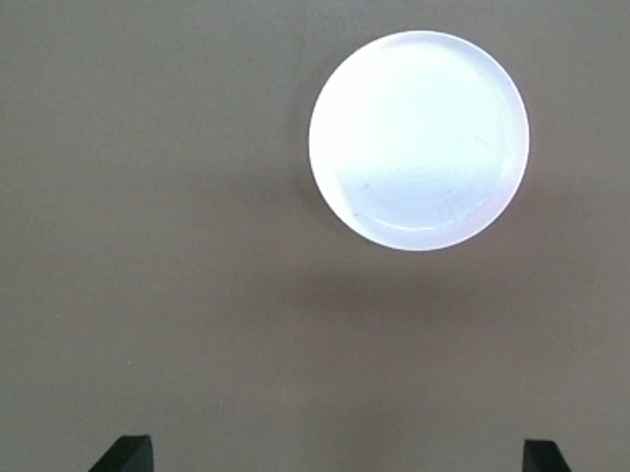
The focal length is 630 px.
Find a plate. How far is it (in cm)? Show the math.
Pixel: (419, 129)
Edge pixels: (310, 140), (528, 140)
Apparent span = 528 − 310 = 218 px
Real span ≈ 18.6 cm
Depth = focal length × real span / apparent span = 630 × 18.6 / 218 = 53.8 cm
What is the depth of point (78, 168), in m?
0.55
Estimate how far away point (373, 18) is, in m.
0.52
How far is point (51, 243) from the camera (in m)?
0.57
